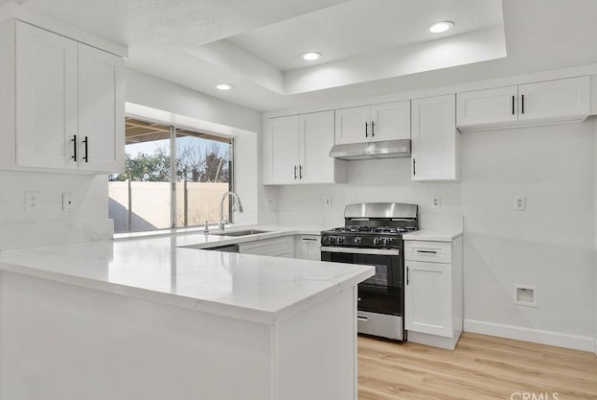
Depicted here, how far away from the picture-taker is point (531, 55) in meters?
2.63

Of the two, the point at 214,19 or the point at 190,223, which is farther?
the point at 190,223

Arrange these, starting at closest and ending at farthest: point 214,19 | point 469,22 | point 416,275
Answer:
point 214,19
point 469,22
point 416,275

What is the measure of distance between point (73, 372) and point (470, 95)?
133 inches

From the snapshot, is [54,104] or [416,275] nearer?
[54,104]

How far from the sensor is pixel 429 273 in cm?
314

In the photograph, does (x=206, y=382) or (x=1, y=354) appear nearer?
(x=206, y=382)

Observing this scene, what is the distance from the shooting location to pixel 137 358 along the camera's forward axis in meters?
1.33

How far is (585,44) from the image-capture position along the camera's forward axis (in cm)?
244

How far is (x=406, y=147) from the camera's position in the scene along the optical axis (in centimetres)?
345

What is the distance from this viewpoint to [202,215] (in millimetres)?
3996

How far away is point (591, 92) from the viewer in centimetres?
282

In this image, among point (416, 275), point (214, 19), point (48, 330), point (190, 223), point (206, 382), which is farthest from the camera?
point (190, 223)

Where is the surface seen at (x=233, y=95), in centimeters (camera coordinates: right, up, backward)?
(-63, 100, -363)

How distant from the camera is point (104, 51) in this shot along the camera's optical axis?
89.5 inches

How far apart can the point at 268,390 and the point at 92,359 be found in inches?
34.2

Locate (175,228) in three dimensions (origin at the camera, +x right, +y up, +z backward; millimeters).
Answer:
(-1193, -280, -3668)

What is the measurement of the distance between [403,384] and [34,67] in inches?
112

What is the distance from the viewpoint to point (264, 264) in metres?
1.60

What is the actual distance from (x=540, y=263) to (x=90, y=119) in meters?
3.60

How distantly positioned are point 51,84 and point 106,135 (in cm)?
39

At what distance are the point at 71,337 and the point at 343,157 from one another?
290 centimetres

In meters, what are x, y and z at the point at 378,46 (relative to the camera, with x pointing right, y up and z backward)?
(0.66, 1.27, -3.12)
